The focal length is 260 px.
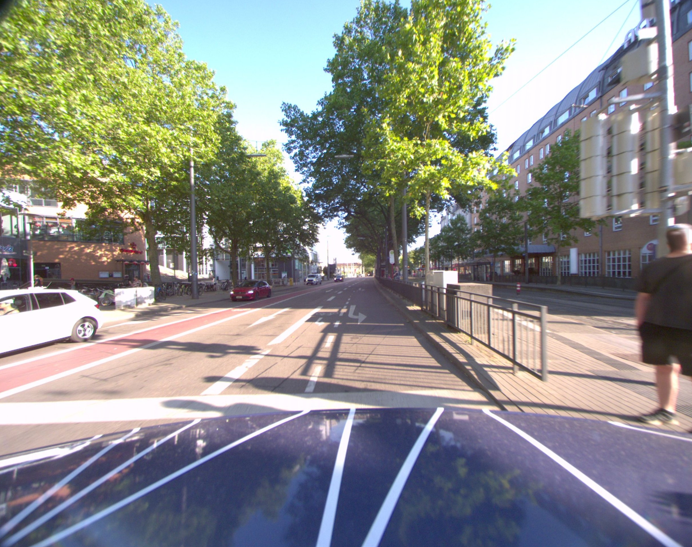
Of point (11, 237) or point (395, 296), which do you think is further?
point (11, 237)

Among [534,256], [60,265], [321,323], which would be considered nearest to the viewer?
[321,323]

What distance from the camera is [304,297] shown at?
1989 centimetres

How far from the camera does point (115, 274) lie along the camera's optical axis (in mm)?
38205

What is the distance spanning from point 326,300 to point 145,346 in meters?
10.9

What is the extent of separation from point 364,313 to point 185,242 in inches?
707

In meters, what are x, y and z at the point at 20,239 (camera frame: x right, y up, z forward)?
(-39.44, 4.10, 32.76)

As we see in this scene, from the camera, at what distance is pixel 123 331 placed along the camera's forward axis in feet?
29.3

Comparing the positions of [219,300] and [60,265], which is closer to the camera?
[219,300]

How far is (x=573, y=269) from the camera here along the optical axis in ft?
115

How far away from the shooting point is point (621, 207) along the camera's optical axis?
10.8ft

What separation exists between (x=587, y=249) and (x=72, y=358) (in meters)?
46.6

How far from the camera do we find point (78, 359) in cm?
601

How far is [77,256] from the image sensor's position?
116ft

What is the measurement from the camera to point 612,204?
10.9ft

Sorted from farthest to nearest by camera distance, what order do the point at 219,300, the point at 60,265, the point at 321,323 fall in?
the point at 60,265 > the point at 219,300 > the point at 321,323

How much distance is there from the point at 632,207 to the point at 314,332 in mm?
6781

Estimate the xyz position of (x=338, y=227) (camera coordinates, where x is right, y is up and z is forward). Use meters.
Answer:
(-0.90, 5.62, 32.28)

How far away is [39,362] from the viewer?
5889 mm

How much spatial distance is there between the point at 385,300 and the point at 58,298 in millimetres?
12524

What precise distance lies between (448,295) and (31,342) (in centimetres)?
935

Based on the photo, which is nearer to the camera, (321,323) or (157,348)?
(157,348)

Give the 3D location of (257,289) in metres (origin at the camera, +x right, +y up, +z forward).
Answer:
(-6.12, -1.11, 18.23)
